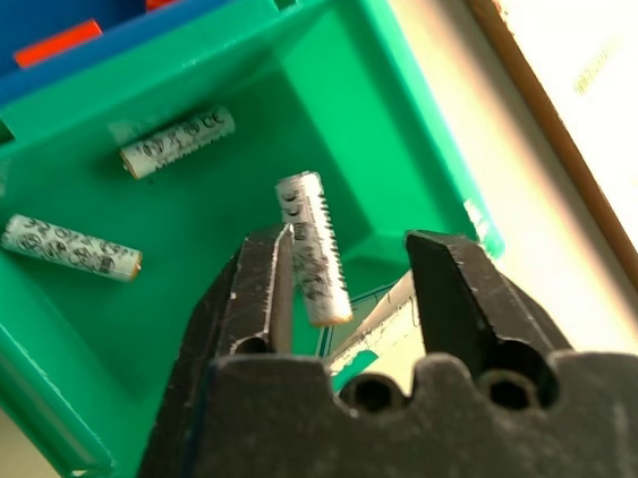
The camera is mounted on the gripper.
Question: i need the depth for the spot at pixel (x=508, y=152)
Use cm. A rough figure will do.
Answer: The depth is 24 cm.

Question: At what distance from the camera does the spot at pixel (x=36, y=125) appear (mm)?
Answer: That's 108 mm.

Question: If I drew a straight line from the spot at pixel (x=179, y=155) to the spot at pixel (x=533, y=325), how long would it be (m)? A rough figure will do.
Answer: I'd say 0.16 m.

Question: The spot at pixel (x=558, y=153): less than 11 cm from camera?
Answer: no

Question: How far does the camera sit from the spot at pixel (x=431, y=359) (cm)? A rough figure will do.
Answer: 6 cm or so.

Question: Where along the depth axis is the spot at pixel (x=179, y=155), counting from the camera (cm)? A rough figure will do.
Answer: The depth is 19 cm.

